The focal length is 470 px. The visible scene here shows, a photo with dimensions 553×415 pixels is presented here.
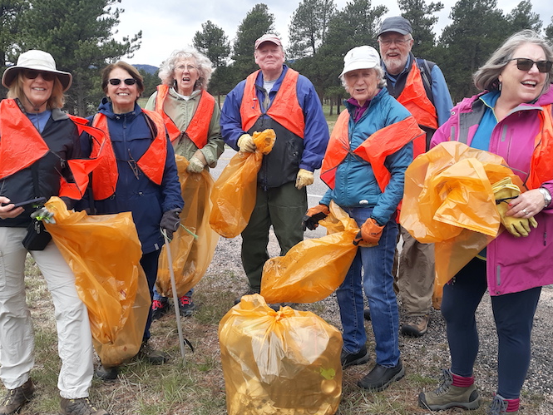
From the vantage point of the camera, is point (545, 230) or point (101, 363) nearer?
point (545, 230)

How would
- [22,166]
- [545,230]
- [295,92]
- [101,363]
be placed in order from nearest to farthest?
[545,230], [22,166], [101,363], [295,92]

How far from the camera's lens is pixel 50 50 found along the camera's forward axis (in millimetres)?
25298

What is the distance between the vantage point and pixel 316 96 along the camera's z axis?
137 inches

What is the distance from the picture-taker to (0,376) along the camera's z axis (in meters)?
2.69

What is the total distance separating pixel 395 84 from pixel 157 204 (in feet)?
5.94

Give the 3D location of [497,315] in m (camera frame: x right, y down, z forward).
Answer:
(1.01, 0.49, 2.14)

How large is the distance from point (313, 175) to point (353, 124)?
79cm

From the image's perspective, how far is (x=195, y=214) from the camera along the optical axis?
12.7 feet

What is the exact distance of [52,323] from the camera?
3.66 metres

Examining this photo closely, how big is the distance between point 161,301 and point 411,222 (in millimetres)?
2418

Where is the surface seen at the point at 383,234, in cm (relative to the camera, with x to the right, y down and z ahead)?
(60, 15, 261)

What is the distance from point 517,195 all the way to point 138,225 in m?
2.18

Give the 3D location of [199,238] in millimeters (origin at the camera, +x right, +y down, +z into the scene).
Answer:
(-631, 250, 3851)

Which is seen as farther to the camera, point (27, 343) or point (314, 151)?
point (314, 151)

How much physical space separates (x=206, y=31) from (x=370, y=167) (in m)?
40.9

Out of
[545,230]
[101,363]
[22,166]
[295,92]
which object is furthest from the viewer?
[295,92]

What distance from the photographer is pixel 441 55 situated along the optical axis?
111 feet

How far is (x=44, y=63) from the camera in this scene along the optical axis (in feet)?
8.16

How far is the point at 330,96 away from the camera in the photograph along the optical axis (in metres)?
39.4

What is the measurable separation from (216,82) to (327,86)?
9.24 meters

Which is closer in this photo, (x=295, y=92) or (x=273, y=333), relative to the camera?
(x=273, y=333)

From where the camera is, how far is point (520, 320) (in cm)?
207
